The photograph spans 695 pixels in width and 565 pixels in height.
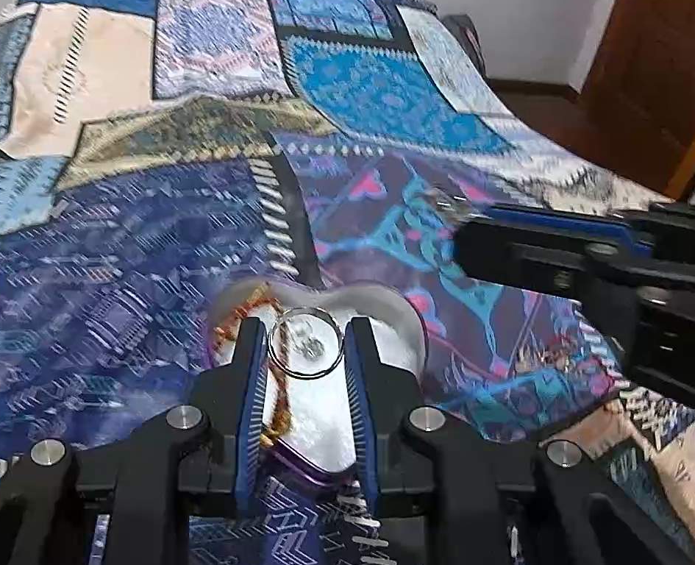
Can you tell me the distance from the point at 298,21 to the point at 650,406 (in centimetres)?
63.2

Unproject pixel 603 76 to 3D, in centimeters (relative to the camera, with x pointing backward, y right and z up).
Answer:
(-176.6, 126.8, 93.2)

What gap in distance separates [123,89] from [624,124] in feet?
6.906

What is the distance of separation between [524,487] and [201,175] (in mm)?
248

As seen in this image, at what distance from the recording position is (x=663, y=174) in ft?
5.229

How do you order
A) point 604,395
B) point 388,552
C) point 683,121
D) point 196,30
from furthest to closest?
point 683,121
point 196,30
point 604,395
point 388,552

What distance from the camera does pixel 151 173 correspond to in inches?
10.01

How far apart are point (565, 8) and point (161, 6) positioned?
74.09 inches

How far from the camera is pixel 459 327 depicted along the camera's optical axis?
0.255 m

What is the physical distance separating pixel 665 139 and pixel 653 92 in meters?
0.217

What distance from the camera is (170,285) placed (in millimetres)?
222

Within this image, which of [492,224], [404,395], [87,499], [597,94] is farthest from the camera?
[597,94]

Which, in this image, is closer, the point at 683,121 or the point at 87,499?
the point at 87,499

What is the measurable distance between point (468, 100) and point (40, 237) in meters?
0.593

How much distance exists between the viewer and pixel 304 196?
0.880ft

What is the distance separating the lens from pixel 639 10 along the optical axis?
4.730 feet

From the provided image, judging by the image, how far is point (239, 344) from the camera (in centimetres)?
10.8

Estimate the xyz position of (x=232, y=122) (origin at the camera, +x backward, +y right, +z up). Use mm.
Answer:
(-336, -91, 127)

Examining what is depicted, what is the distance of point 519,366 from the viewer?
0.845ft

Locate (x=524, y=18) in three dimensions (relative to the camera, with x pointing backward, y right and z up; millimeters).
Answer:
(-1601, 798, 1098)

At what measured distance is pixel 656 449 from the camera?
21.9cm

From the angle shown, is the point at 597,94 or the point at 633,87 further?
the point at 597,94

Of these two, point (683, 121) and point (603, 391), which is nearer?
point (603, 391)
